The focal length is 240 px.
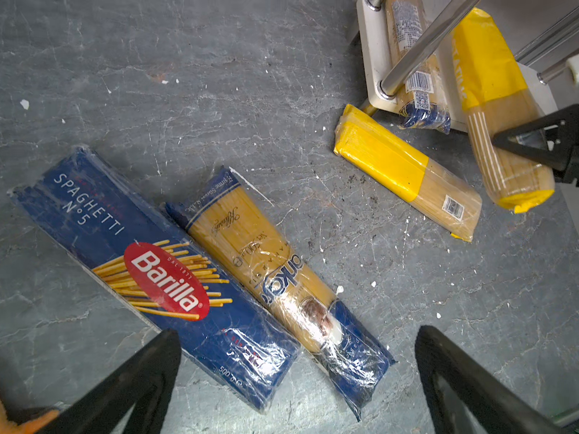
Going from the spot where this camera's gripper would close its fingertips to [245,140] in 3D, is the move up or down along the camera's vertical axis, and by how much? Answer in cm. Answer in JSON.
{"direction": "up", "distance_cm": 13.9}

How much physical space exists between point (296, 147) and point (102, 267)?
9.61 inches

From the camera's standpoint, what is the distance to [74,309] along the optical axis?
0.731 ft

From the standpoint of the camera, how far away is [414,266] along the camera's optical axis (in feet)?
1.142

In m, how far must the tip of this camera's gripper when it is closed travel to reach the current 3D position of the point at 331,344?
0.175

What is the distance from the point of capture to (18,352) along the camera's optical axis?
20.7 centimetres

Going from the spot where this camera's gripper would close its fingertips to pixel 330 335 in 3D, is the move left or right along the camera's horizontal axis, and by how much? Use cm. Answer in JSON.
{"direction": "right", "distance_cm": 4.0}

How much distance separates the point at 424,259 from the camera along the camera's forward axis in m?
0.357

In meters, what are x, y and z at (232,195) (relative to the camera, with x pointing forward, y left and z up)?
(0.261, 0.060, 0.022)

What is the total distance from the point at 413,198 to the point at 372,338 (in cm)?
19.6

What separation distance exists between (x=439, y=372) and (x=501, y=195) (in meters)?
0.320

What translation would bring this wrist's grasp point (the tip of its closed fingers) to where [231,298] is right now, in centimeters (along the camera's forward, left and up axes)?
(12.6, 5.5, -2.0)

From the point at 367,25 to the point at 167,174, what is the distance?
349 mm

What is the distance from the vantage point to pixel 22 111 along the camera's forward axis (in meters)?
0.245

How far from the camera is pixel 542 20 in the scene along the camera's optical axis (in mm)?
546

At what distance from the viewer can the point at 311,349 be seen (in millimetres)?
251

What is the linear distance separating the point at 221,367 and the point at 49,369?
0.136 m

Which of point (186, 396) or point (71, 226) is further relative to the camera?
point (186, 396)

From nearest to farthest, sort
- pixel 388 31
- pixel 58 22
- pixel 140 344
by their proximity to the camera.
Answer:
1. pixel 140 344
2. pixel 58 22
3. pixel 388 31

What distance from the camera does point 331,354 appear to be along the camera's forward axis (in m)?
0.250

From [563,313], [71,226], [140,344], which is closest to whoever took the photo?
[71,226]

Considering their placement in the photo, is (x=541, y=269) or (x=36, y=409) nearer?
(x=36, y=409)

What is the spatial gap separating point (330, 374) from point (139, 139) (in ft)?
1.016

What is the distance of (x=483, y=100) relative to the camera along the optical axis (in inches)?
12.34

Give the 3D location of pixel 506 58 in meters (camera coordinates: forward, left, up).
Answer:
(0.331, -0.317, 0.217)

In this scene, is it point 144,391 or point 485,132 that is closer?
point 144,391

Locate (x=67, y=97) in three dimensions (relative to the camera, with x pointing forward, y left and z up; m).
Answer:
(0.261, 0.232, 0.118)
